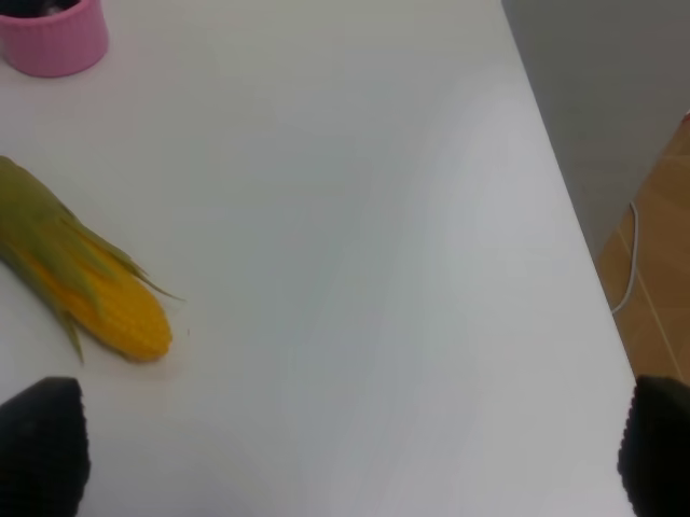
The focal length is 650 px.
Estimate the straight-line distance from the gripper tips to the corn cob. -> about 12.5 inches
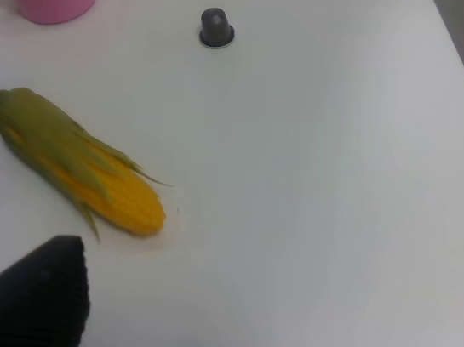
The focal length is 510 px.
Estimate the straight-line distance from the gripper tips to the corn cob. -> about 12.7 inches
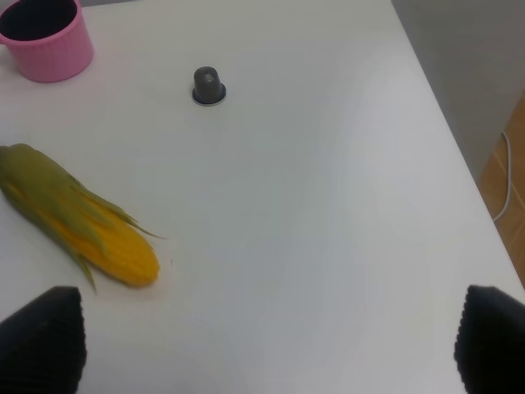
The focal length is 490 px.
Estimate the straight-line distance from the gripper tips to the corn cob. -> about 12.7 inches
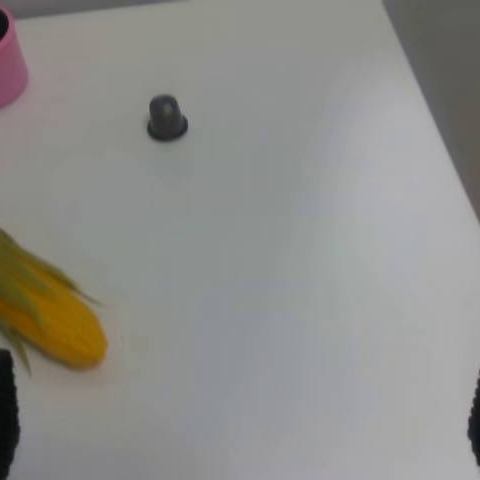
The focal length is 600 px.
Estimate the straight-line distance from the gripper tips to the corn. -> about 12.6 inches
